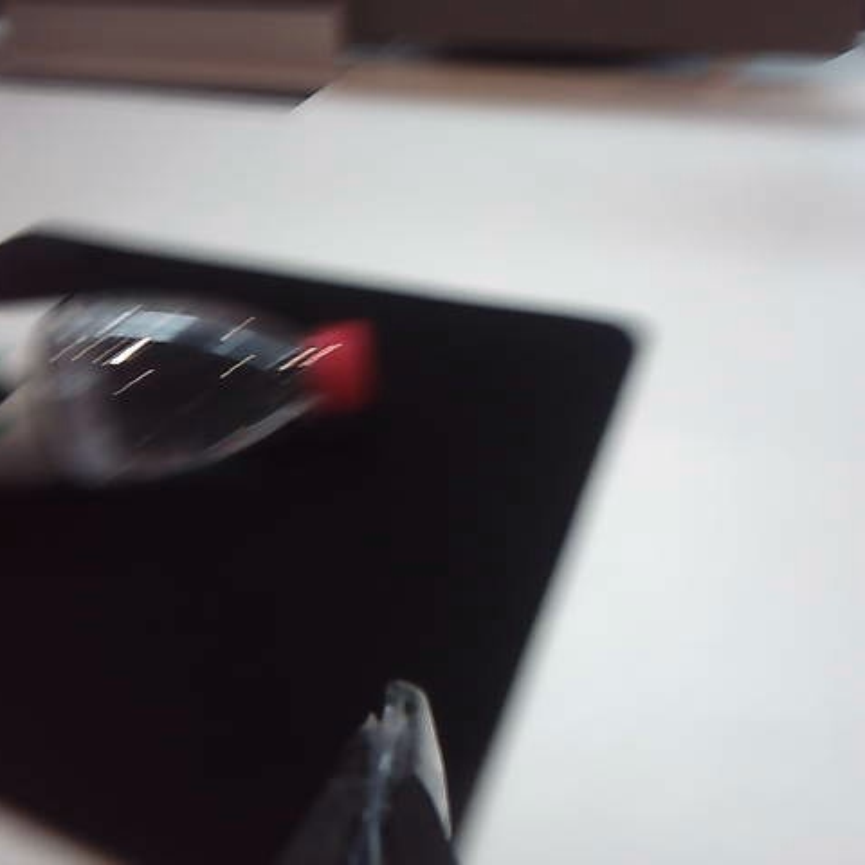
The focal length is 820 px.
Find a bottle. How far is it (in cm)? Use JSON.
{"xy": [101, 388], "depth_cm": 25.9}
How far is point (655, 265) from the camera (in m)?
0.416
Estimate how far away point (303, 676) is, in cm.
22.7
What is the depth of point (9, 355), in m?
0.256
